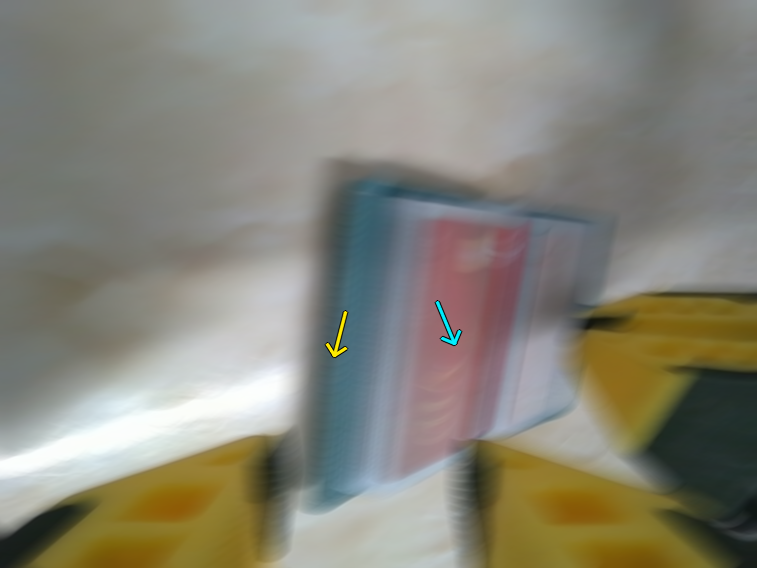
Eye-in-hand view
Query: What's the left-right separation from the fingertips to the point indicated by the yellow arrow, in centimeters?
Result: Left 1.2 cm
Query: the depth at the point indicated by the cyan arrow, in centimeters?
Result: Approximately 15.8 cm
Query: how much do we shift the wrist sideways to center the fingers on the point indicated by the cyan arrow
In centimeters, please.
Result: Right 2.7 cm
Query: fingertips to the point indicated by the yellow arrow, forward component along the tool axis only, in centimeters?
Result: Approximately 4.5 cm
